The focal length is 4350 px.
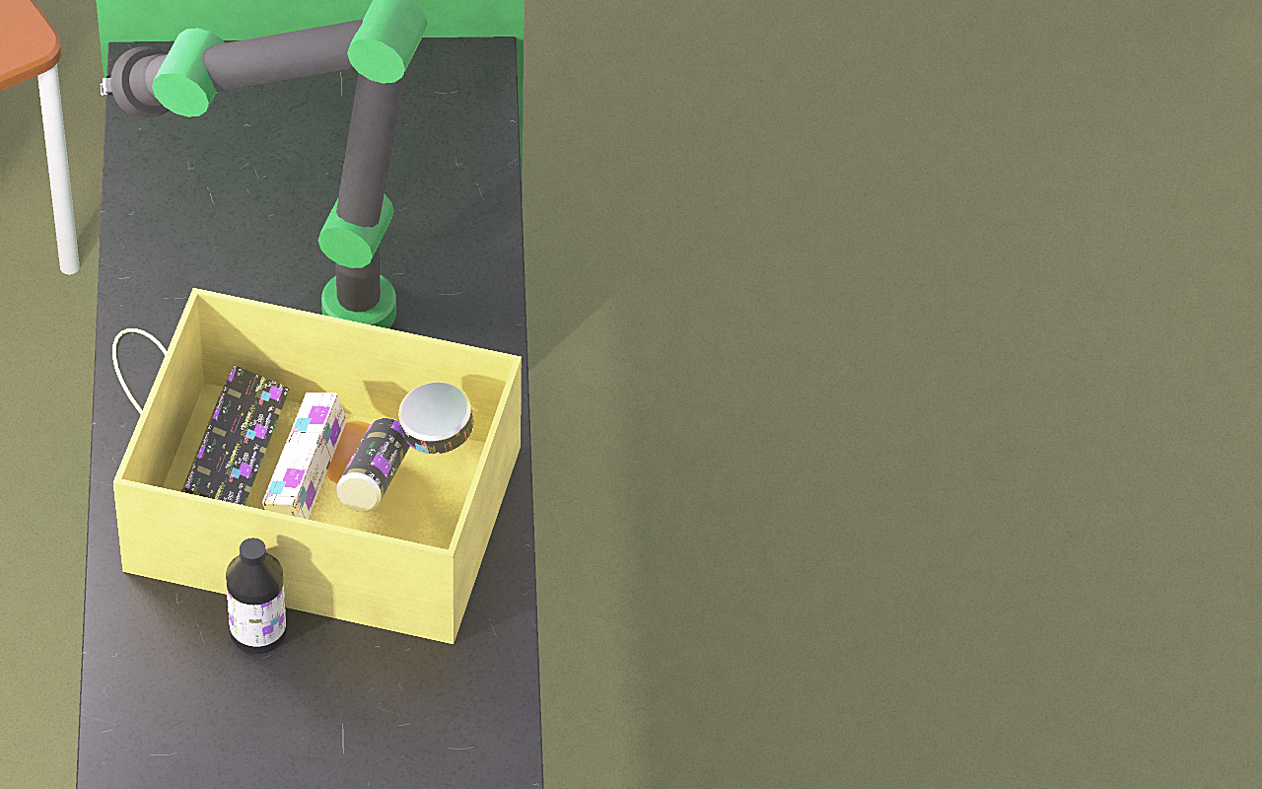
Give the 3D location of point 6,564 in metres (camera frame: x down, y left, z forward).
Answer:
(0.233, 0.854, 5.950)

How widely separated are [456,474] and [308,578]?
27.0 cm

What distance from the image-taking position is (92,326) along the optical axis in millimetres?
6218

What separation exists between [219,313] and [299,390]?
14.8 centimetres

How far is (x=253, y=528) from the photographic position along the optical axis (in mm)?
4942

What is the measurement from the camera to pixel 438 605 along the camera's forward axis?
16.302 feet

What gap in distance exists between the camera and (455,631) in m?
5.019

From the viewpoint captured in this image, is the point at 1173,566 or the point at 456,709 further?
the point at 1173,566

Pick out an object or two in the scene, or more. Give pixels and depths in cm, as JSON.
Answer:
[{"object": "can", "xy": [373, 466], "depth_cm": 498.9}]

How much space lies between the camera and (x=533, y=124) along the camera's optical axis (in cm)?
648.5

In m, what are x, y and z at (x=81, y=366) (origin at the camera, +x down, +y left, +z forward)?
(-0.040, 0.780, 6.172)

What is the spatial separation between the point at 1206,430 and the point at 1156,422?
7.0cm

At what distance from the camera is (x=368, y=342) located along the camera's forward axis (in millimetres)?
5112

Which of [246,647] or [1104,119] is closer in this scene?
[246,647]

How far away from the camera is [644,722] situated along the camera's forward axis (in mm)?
5814

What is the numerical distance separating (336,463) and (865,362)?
1.311 meters

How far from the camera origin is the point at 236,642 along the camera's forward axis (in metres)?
5.006

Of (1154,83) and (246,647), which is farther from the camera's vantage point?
(1154,83)
